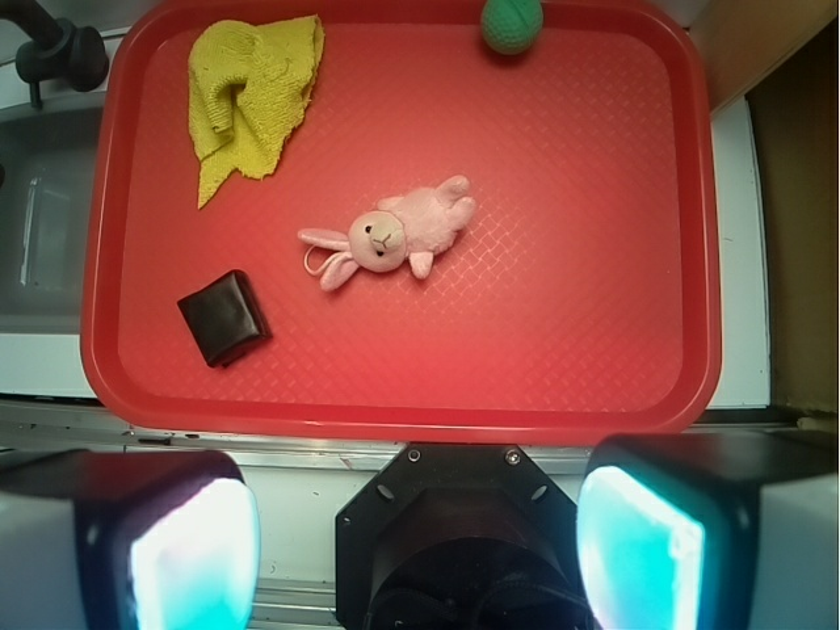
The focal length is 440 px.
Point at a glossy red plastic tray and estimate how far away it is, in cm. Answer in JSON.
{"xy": [578, 261], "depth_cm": 28.4}
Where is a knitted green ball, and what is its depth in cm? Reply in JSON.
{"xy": [511, 24], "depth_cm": 26.3}
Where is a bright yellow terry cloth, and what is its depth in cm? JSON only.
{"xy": [253, 82], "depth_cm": 27.4}
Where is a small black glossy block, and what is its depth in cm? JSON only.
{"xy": [225, 318], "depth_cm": 26.0}
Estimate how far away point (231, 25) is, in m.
0.277
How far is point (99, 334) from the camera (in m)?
0.276
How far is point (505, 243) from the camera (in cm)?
28.6
